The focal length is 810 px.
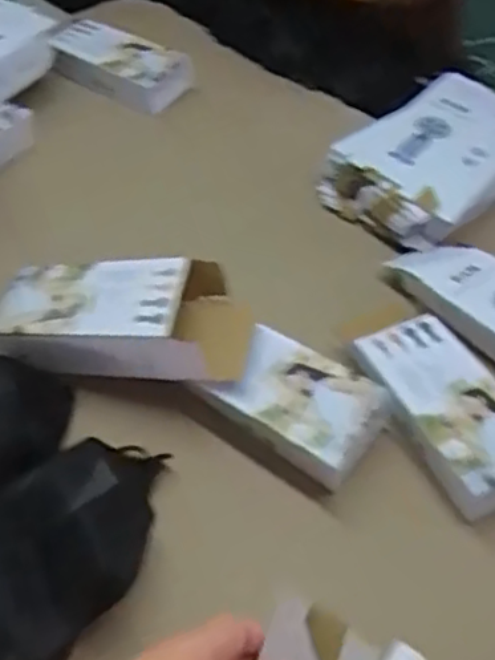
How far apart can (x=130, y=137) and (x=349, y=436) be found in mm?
521

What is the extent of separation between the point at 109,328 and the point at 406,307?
0.342 m

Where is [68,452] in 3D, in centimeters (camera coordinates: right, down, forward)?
(-14.9, 10.1, 68.0)

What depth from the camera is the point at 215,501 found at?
2.389 feet

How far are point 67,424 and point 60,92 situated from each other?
1.485 feet

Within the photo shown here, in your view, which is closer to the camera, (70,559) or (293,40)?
(70,559)

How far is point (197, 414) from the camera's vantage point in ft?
2.482

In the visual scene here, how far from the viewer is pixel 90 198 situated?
39.73 inches

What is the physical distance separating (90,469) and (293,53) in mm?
724

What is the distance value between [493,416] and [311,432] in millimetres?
166

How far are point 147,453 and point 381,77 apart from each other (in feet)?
2.282

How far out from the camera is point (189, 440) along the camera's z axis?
2.498 feet

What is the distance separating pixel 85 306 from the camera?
0.764 meters

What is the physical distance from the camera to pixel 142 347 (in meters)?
0.730

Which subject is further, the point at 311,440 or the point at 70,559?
the point at 311,440

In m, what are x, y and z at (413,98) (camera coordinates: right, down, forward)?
(0.209, -0.291, 1.005)

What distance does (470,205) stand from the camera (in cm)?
92.3

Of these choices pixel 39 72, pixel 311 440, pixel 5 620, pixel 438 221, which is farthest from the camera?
pixel 39 72

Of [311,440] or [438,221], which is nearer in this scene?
[311,440]

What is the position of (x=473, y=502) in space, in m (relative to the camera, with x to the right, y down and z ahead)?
(0.197, 0.150, 0.732)

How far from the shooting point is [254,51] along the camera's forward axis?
1158 millimetres

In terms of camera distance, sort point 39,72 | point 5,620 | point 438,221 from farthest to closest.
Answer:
point 39,72 > point 438,221 > point 5,620

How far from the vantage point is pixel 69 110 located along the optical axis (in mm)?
1004
